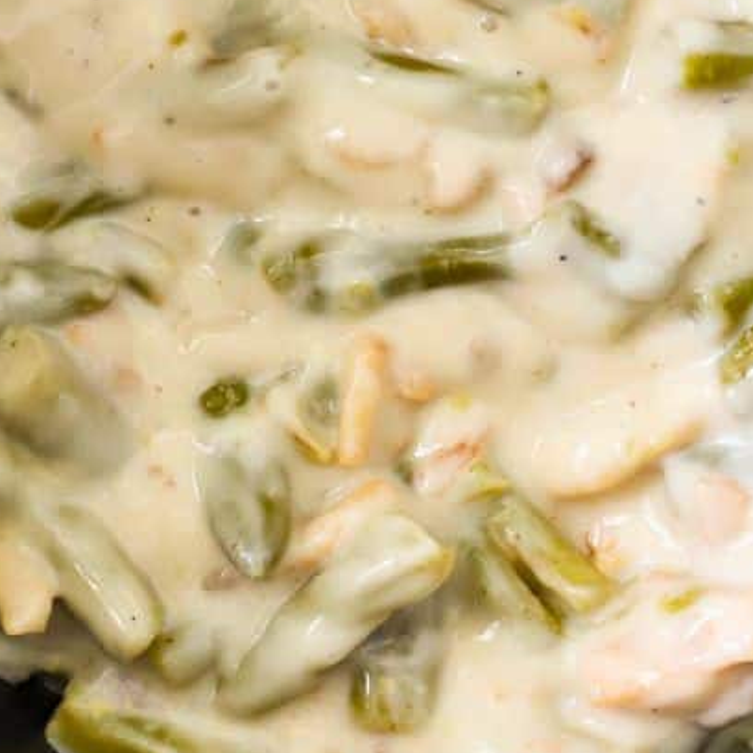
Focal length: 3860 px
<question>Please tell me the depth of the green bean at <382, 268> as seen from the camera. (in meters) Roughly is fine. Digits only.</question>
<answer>0.54</answer>
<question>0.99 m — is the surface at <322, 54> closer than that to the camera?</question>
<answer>Yes.</answer>
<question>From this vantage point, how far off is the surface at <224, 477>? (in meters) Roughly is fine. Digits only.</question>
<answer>0.54</answer>
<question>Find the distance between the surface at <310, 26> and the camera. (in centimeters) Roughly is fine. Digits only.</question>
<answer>54</answer>
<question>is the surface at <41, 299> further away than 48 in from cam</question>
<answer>No.</answer>
